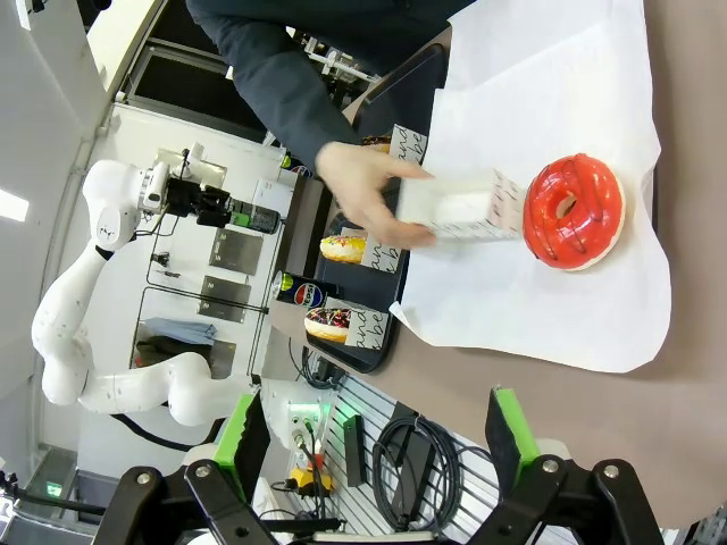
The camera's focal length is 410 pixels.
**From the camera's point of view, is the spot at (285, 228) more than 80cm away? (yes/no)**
yes

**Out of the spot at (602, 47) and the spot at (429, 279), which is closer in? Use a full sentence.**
In this photo, of the spot at (602, 47) and the spot at (429, 279), the one closer to the camera is the spot at (602, 47).

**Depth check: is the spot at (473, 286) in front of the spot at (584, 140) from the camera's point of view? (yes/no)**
no

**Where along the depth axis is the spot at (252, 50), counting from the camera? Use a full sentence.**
From the look of it, the spot at (252, 50) is 58.1cm from the camera.

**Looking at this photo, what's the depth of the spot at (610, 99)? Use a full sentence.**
From the viewpoint of this photo, the spot at (610, 99) is 28.1cm away.

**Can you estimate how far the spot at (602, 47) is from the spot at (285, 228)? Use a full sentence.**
The distance separating the spot at (285, 228) and the spot at (602, 47) is roughly 97.0cm.

